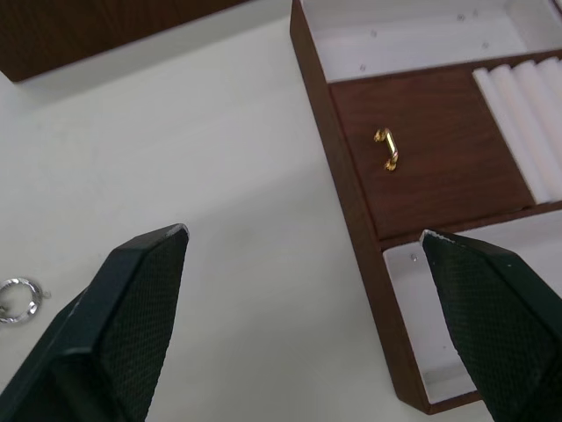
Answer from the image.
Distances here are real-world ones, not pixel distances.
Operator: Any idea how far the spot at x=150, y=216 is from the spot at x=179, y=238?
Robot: 7.6 centimetres
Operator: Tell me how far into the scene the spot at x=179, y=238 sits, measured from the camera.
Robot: 9.6 centimetres
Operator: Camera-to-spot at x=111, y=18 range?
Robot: 18.1 centimetres
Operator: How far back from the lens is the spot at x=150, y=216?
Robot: 16.4 centimetres
